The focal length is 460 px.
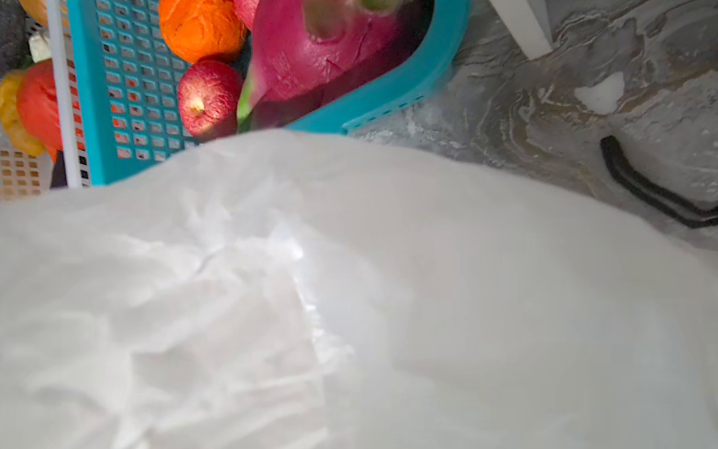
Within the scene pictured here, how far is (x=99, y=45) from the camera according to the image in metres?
0.327

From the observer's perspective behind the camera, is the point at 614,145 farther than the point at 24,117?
No

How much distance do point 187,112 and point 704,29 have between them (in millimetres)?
301

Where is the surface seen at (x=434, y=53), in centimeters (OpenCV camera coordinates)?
(2.7, -6.1, 19.1)

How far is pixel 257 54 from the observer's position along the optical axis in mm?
261

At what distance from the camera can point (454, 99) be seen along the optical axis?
0.975ft

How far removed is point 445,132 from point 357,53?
0.085 m

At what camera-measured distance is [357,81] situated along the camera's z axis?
0.245m

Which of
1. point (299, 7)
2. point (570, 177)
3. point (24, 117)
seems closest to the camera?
point (299, 7)

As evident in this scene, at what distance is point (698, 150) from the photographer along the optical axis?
24.0 centimetres

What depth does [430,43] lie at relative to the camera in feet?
0.632

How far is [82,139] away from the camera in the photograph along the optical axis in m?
0.331

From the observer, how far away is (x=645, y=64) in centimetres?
25.3

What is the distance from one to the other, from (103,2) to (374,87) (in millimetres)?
255

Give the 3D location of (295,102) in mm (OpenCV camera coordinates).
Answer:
(-37, -62, 261)

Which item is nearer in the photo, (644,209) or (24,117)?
(644,209)

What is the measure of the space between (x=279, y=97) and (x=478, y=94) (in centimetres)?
11.7

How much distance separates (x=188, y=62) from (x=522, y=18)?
0.242 metres

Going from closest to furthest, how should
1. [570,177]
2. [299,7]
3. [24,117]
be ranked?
1. [299,7]
2. [570,177]
3. [24,117]

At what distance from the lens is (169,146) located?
347mm

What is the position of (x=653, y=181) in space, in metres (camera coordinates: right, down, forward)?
(0.140, -0.017, 0.247)

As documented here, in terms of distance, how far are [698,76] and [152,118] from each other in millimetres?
328

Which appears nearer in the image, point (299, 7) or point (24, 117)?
point (299, 7)
